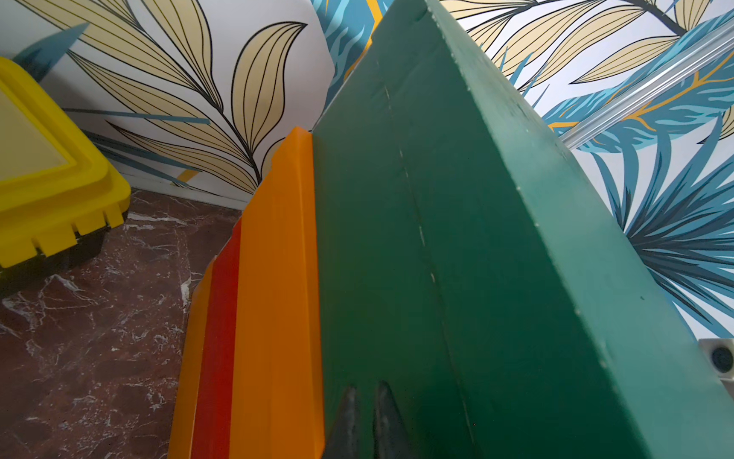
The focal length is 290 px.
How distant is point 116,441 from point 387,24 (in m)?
0.482

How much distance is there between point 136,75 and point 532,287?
19.28 inches

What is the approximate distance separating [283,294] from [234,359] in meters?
0.093

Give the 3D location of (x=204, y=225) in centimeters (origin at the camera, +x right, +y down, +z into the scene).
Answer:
(-29.0, -0.7, 51.2)

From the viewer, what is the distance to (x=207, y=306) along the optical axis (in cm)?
34.2

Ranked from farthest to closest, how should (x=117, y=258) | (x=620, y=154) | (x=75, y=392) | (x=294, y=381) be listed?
(x=620, y=154)
(x=117, y=258)
(x=75, y=392)
(x=294, y=381)

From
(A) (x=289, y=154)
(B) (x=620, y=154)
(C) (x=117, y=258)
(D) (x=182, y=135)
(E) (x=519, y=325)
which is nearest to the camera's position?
(E) (x=519, y=325)

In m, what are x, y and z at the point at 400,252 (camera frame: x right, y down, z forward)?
(0.014, 0.009, 0.119)

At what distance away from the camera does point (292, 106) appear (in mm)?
461

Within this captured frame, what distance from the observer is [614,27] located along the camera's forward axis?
482mm

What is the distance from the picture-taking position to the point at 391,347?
11.1 cm

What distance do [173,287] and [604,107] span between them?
89.8 cm

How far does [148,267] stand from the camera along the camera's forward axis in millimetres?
428

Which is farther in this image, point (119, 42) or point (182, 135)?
point (182, 135)

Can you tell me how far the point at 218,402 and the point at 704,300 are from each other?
2.477ft

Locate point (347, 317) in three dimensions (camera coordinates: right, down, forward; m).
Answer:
(-0.009, 0.039, 0.136)

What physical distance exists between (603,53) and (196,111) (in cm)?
70.1

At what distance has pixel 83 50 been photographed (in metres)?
0.332

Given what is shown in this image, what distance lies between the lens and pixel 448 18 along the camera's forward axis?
16.0cm

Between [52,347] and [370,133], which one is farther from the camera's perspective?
[52,347]

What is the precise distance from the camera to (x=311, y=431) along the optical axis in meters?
0.128

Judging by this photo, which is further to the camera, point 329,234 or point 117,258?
point 117,258

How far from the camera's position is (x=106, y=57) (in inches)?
13.55
